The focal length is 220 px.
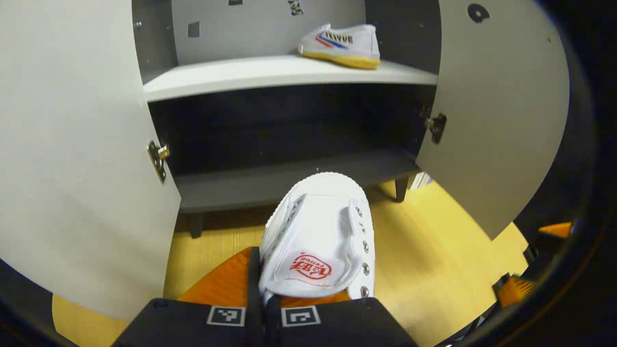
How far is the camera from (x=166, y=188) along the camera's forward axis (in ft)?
0.827

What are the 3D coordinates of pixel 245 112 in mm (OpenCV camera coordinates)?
(-153, -171, 506)

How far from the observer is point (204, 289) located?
0.272ft

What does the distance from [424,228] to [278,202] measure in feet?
1.117

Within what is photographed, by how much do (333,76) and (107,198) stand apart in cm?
28.7

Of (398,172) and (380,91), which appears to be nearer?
(398,172)

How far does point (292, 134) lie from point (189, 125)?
0.845 feet

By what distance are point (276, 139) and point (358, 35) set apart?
1.004ft

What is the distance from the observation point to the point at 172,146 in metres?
0.312

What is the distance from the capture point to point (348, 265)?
109mm

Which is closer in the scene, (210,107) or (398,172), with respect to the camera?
(398,172)

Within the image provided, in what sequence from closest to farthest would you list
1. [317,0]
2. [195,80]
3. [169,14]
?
[195,80] → [169,14] → [317,0]

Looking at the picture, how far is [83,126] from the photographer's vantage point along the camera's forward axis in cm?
8.9

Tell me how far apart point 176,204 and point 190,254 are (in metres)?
0.148

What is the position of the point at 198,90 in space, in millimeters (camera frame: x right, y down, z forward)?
(-124, -107, 210)

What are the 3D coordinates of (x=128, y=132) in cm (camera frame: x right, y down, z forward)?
(-17.7, -4.2, 16.0)

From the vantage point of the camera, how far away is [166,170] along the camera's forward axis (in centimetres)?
25.6

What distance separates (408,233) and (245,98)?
1.689 ft

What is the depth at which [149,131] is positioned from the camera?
209 mm

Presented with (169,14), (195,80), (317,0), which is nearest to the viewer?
(195,80)

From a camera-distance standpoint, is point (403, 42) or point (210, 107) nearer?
point (403, 42)

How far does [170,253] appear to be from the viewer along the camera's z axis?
34.2 cm

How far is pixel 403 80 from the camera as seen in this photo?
0.282 metres
